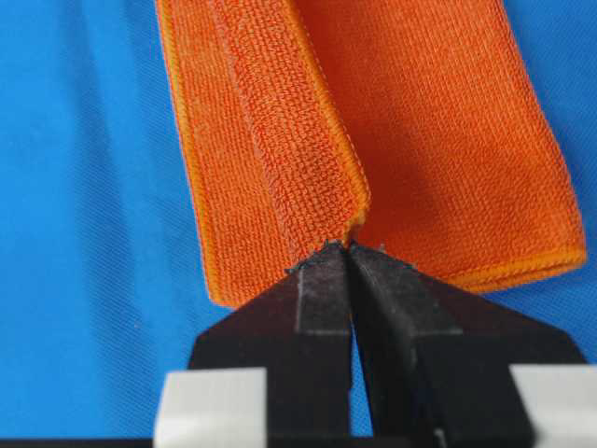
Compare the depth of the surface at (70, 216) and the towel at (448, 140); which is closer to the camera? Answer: The towel at (448, 140)
